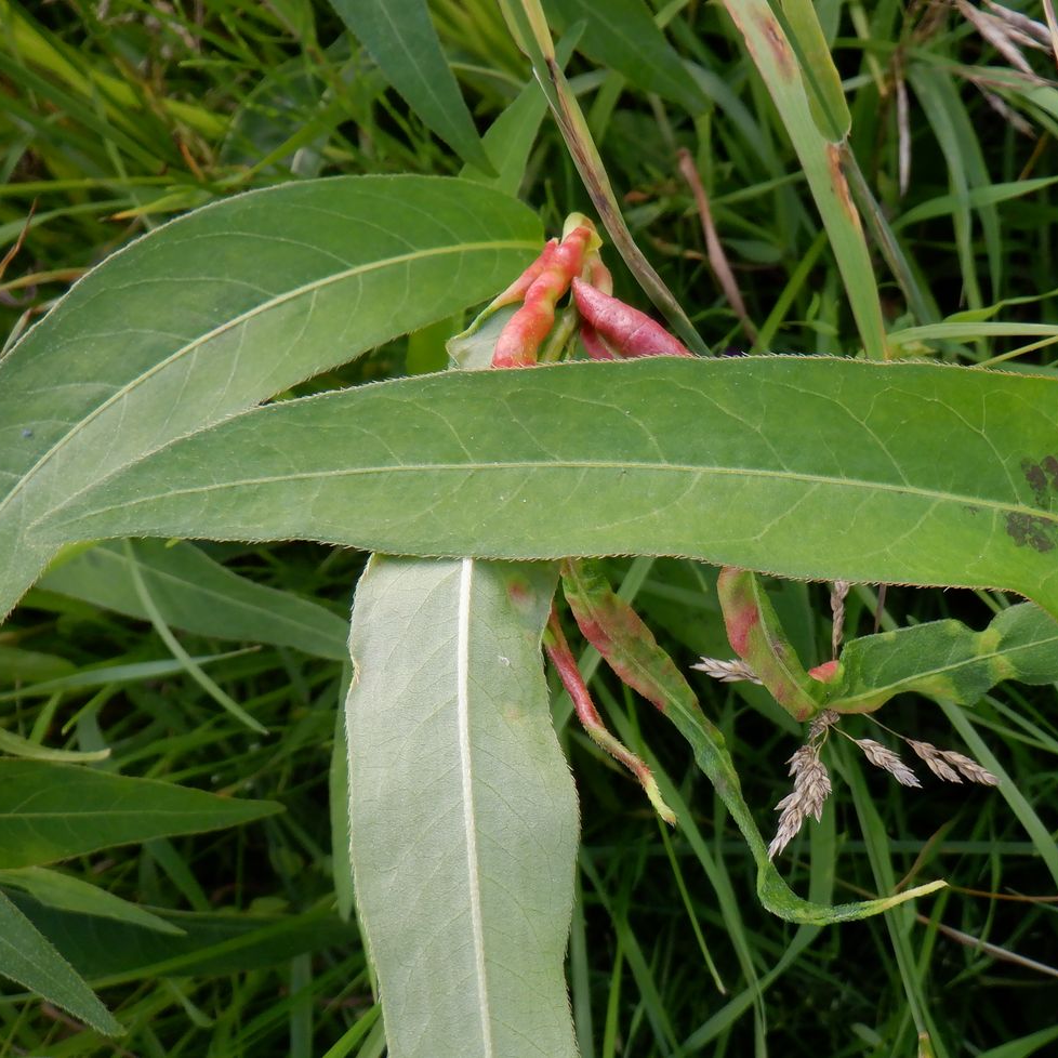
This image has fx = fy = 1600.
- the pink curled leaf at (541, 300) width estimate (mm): 5
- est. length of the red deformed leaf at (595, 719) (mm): 23
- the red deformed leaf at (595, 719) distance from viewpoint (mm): 159
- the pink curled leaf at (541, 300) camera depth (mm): 164
